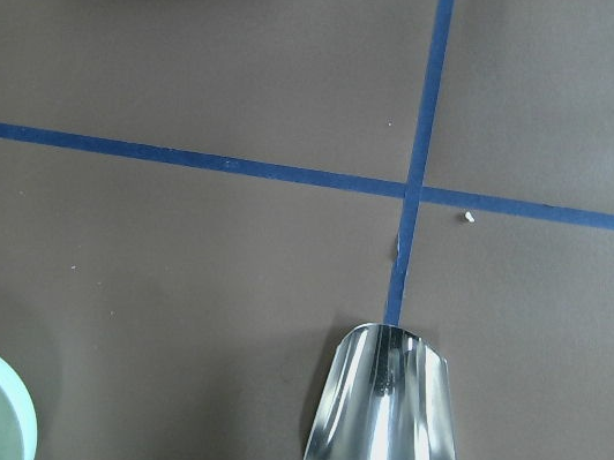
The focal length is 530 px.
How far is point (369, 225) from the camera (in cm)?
35.2
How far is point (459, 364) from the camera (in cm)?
35.5
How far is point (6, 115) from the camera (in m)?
0.354
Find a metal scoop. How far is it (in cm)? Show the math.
Pixel: (379, 458)
Edges: (314, 423), (451, 423)
Size in the image = 451 - 314 = 137 px
True size ≈ 8.8 cm
Depth = focal length * true size / size in the image = 530 * 8.8 / 137 = 34.0 cm
